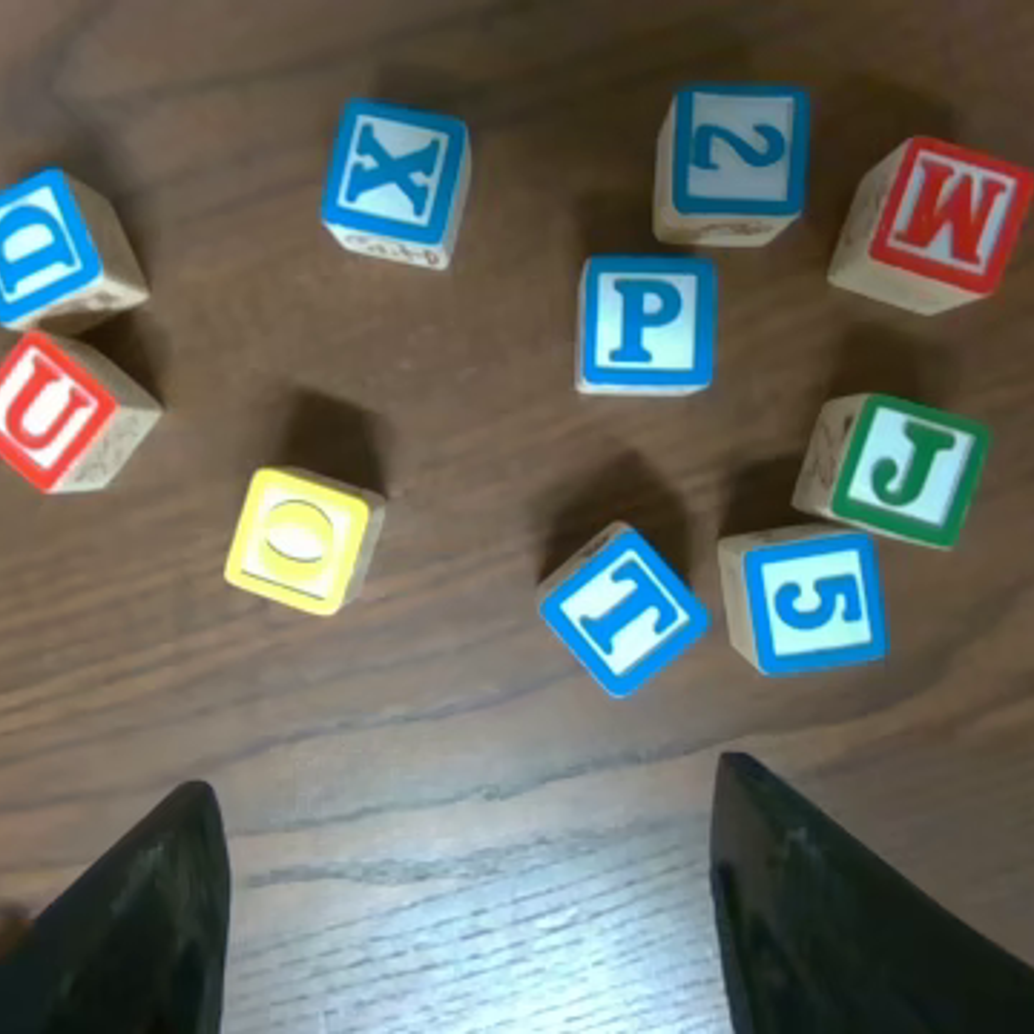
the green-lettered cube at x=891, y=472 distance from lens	21.5 centimeters.
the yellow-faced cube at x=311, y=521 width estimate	3.3 centimeters.
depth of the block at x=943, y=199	21.0 centimeters.
